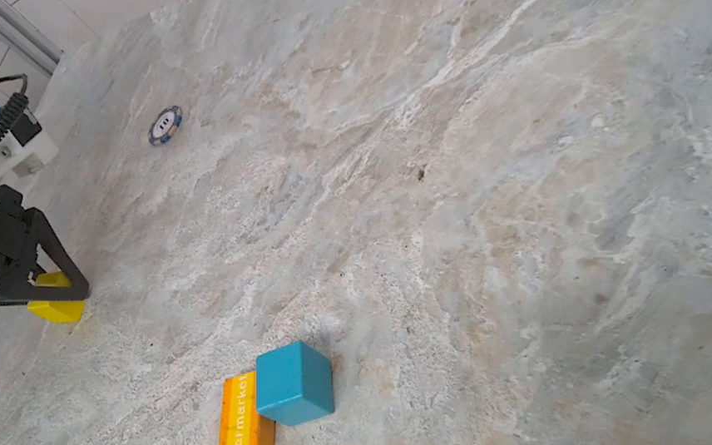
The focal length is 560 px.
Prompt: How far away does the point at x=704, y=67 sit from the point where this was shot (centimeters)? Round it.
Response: about 28 cm

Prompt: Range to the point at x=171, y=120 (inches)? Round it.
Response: about 21 in

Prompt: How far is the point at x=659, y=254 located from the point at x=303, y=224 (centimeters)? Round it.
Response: about 20 cm

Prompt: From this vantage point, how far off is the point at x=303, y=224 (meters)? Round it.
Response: about 0.36 m

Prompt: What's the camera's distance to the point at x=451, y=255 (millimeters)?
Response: about 294 mm

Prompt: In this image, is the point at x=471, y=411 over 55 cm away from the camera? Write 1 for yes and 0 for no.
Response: 0

